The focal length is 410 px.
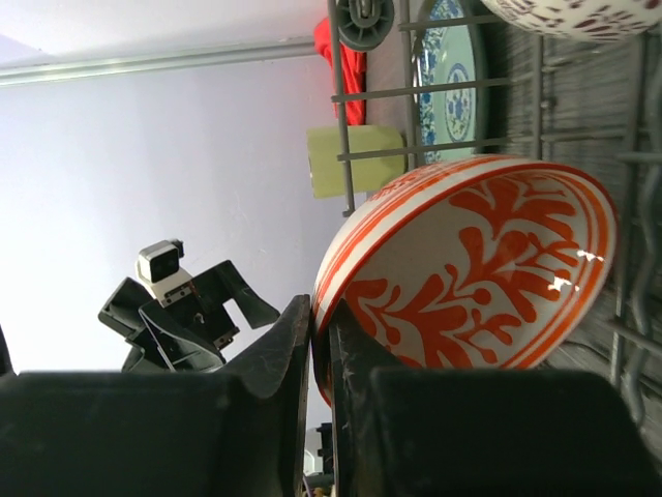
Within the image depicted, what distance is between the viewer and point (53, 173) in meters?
0.89

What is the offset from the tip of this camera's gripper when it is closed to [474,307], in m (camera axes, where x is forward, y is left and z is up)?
(0.023, -0.065, -0.005)

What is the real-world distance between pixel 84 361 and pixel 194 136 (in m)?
0.64

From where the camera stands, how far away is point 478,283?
17.0 cm

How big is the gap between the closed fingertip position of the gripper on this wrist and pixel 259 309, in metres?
0.39

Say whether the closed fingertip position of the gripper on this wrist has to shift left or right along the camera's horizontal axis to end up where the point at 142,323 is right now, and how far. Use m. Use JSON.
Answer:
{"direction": "left", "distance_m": 0.239}

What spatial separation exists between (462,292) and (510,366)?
3.6 centimetres

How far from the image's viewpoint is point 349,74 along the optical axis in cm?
71.8

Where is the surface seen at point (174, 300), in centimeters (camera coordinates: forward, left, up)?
(50.9, 19.0, -6.0)

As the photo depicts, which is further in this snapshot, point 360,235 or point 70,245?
point 70,245

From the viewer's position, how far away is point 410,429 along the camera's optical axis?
3.2 centimetres

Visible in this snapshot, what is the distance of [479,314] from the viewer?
172 millimetres

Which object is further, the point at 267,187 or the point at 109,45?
the point at 267,187

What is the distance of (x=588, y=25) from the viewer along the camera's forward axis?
0.12 meters

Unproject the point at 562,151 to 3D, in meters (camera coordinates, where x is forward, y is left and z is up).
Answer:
(0.175, -0.103, 0.044)

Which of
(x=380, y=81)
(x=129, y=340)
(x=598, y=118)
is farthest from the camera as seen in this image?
(x=380, y=81)

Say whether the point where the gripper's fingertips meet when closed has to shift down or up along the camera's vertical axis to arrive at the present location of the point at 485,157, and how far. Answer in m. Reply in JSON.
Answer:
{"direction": "up", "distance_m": 0.046}

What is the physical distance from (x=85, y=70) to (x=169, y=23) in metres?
0.30

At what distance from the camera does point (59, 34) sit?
65.7cm

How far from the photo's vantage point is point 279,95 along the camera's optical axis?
88.5 centimetres

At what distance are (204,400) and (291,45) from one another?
36.59 inches

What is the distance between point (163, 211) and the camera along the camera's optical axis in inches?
36.96

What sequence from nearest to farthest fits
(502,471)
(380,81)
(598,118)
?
(502,471) < (598,118) < (380,81)

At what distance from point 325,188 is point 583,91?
331 millimetres

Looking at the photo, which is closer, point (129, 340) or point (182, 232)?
point (129, 340)

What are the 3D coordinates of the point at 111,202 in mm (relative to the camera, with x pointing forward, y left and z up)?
(922, 489, 116)

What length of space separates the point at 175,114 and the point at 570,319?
2.956 ft
